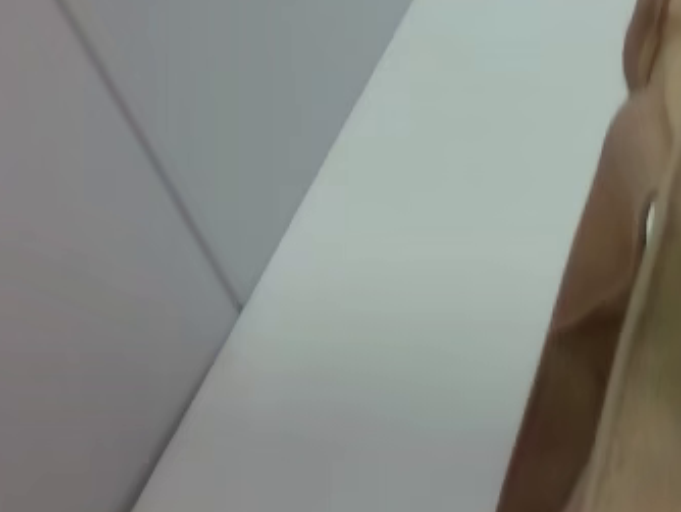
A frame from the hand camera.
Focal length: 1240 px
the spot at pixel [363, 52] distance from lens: 80.6cm
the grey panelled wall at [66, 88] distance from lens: 55.6cm
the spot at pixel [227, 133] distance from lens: 66.6cm
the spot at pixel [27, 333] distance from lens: 53.6cm
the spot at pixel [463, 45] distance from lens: 79.5cm
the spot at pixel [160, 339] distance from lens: 61.5cm
